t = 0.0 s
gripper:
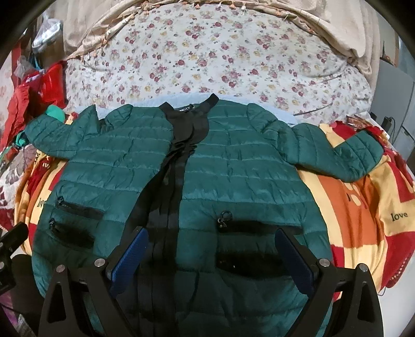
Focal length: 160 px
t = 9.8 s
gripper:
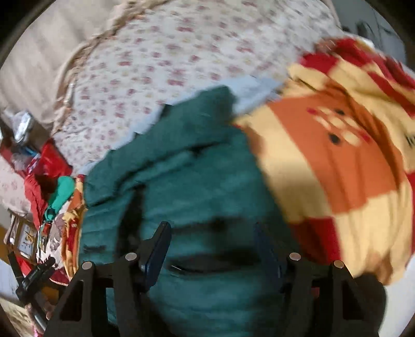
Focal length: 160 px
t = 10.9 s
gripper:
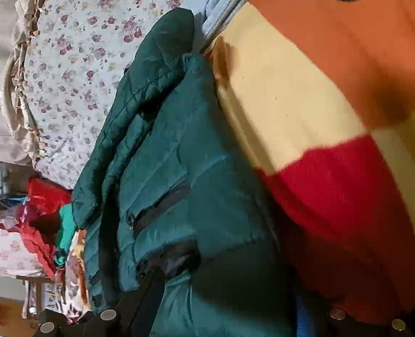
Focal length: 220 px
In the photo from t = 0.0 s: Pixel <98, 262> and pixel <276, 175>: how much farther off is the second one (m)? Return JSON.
{"estimate_m": 0.179}
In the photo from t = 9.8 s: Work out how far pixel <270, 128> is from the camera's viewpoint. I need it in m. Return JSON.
{"estimate_m": 0.278}
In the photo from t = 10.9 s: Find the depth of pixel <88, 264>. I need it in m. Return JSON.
{"estimate_m": 0.378}
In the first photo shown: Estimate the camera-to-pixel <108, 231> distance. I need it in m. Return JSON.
{"estimate_m": 0.163}
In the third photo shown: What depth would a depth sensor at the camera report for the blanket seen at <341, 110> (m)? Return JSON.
{"estimate_m": 0.101}
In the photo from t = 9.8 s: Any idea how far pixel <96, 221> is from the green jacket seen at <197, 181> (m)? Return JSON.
{"estimate_m": 0.278}
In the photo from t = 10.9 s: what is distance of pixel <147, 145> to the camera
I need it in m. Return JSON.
{"estimate_m": 0.248}
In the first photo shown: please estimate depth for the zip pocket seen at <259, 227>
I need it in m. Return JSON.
{"estimate_m": 0.180}
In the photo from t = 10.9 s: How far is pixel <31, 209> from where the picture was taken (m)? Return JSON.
{"estimate_m": 0.759}
